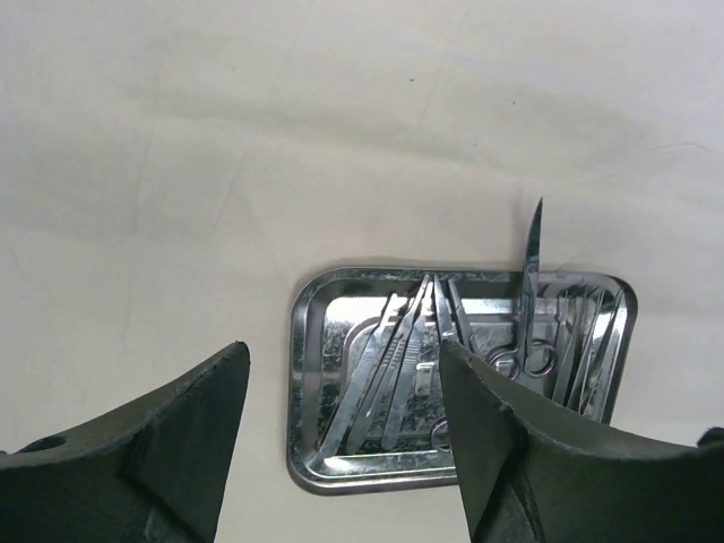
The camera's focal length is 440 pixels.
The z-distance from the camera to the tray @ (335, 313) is 28.3 cm.
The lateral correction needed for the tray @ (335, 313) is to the left.
